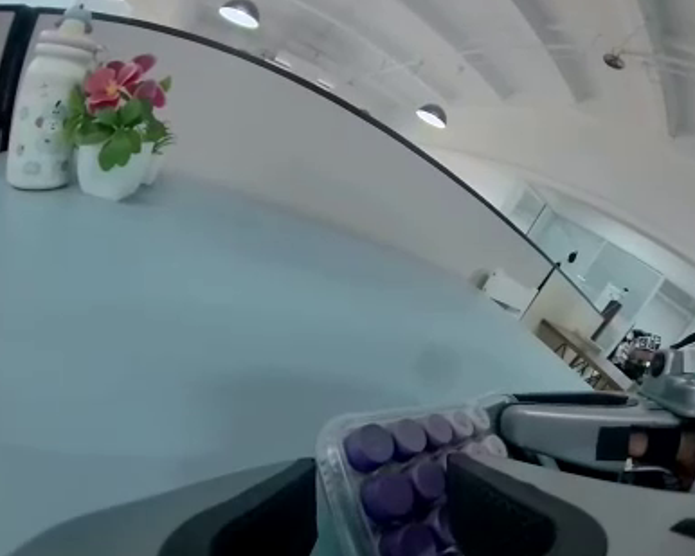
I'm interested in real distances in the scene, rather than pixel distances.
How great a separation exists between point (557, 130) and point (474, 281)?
13.787 ft

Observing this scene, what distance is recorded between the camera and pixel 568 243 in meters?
4.303

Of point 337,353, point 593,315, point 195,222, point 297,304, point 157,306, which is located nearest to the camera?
point 157,306

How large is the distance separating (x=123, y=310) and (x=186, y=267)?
0.082 metres

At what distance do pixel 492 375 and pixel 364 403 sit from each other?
0.228 metres

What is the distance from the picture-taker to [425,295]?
477mm

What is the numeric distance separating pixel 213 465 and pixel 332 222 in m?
0.578

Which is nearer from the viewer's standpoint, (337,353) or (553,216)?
(337,353)

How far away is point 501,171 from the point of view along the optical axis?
412.4cm

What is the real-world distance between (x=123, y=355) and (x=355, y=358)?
16.7 centimetres

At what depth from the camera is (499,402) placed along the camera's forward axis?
0.130m

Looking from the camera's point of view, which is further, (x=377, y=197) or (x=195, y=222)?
(x=377, y=197)

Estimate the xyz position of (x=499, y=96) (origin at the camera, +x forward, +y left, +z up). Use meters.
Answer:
(3.990, -2.511, 3.278)

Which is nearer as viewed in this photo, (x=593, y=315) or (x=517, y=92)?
(x=593, y=315)

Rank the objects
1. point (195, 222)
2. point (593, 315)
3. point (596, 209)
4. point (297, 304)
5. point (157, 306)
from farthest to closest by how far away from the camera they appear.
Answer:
point (596, 209) > point (593, 315) > point (195, 222) > point (297, 304) > point (157, 306)

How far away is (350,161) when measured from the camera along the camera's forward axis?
0.588m

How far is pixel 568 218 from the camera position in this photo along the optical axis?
14.241ft

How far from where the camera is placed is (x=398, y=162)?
62.6cm

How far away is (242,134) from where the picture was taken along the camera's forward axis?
49.3 centimetres

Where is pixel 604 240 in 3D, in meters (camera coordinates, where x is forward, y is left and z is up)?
(3.736, -4.552, 0.883)

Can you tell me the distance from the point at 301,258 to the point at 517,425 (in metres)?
0.314

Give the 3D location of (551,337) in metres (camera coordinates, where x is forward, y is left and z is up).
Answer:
(1.282, -1.170, -0.307)

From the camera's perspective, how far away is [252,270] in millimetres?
280
